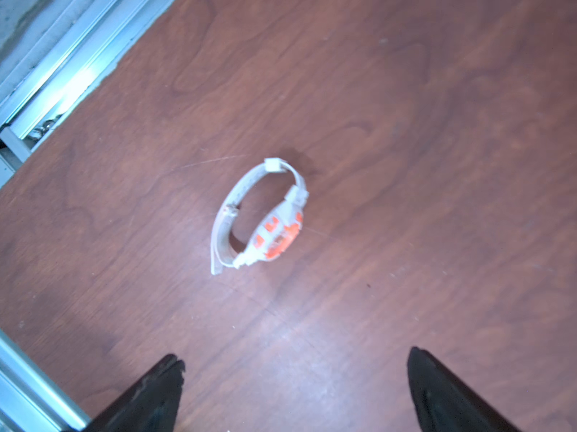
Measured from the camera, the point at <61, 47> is 163 mm away.
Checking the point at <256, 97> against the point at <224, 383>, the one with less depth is the point at <256, 97>.
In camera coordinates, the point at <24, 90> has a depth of 168 mm.
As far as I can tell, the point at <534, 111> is 136 mm from the camera.
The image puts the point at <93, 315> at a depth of 177 mm.
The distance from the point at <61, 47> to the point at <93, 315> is 168 mm.
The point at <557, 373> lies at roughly 154 mm from the camera.
